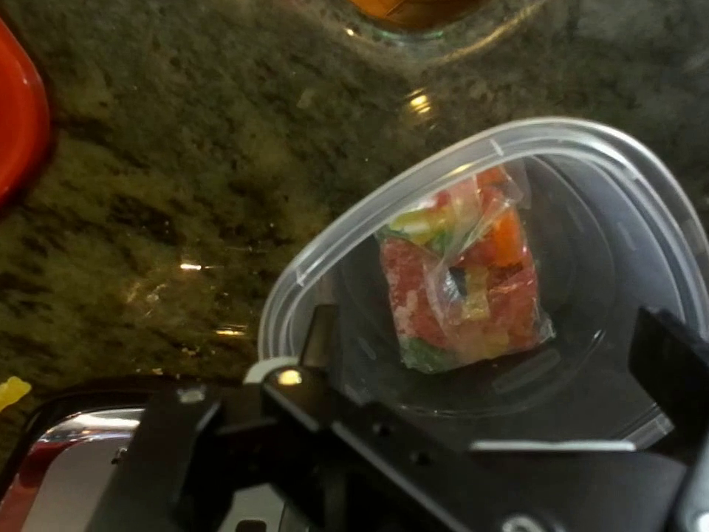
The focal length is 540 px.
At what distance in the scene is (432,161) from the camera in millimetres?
176

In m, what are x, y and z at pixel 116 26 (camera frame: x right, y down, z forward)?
(-0.099, -0.100, 0.232)

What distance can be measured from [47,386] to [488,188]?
10.31 inches

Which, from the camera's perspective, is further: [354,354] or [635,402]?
[354,354]

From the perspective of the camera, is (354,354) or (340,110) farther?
(354,354)

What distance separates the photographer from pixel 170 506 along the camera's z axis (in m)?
0.081

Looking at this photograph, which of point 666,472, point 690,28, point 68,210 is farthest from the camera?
point 68,210

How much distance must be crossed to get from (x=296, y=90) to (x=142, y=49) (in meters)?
0.066

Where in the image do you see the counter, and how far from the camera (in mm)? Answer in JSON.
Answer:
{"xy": [149, 213], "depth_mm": 268}

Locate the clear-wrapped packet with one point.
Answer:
(463, 295)

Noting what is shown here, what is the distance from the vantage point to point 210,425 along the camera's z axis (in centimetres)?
10.1

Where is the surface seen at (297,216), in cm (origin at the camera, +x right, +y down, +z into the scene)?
(-2.8, -2.4, 26.9)

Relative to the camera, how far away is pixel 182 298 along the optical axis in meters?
0.288

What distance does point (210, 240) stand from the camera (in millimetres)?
274

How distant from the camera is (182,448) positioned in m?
0.093

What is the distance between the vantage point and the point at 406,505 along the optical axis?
0.077 metres

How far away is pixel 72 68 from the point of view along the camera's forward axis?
23.9cm

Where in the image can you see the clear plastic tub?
(559, 134)

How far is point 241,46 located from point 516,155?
13.3cm

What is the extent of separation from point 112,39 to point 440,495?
0.234m
